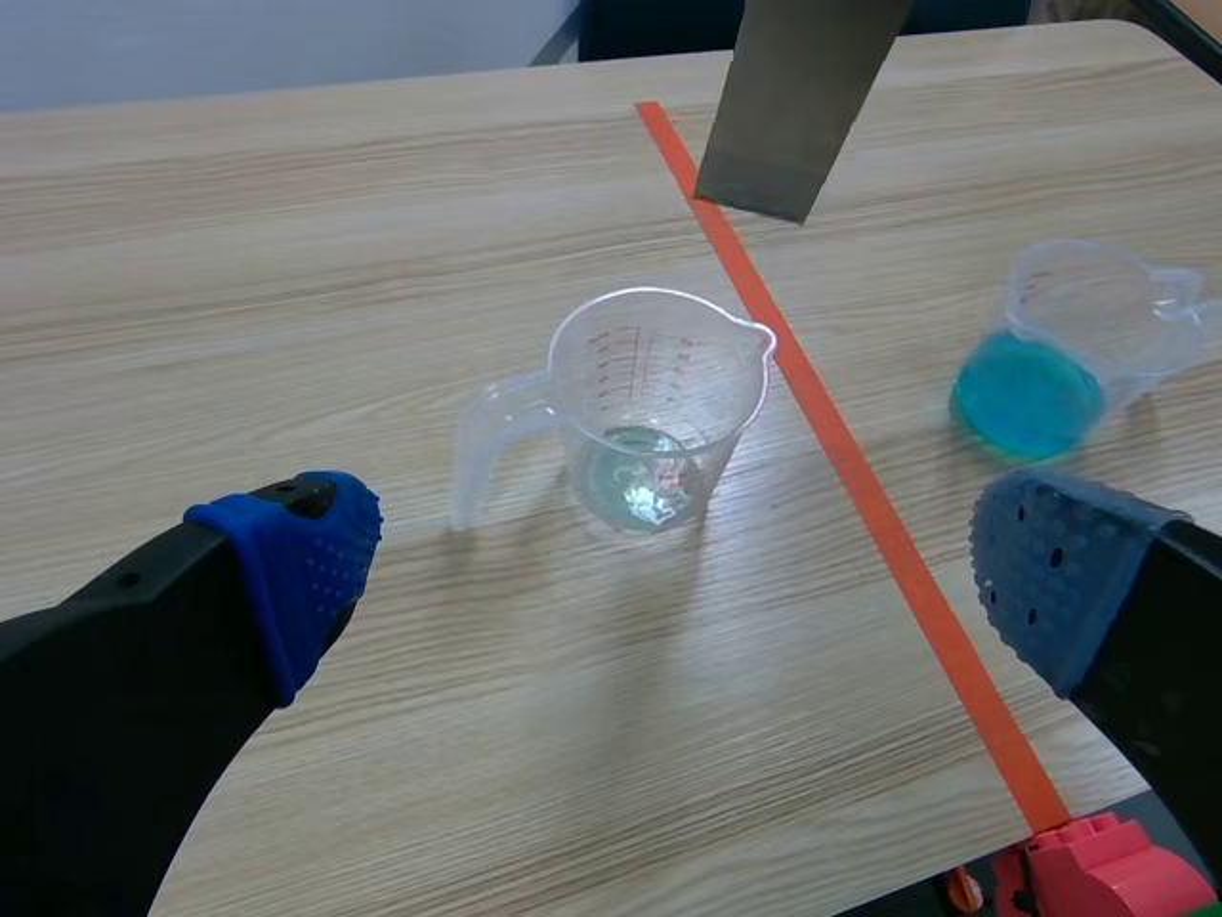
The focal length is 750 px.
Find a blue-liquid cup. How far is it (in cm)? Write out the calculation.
Position in the image: (1096, 325)
Edge pixels: (1020, 254), (1124, 407)
Span in pixels = √((1124 - 1020)² + (407 - 254)²) = 185 px
Real span ≈ 9.3 cm
Depth = focal length · real span / span in pixels = 750 · 9.3 / 185 = 37.7 cm
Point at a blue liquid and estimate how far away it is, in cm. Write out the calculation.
Position in the image: (1028, 400)
Edge pixels: (973, 357), (1081, 438)
Span in pixels = √((1081 - 973)² + (438 - 357)²) = 135 px
Real span ≈ 7.0 cm
Depth = focal length · real span / span in pixels = 750 · 7.0 / 135 = 38.9 cm
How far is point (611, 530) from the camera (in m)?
0.375
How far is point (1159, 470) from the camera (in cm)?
42.2
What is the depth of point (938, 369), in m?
0.449
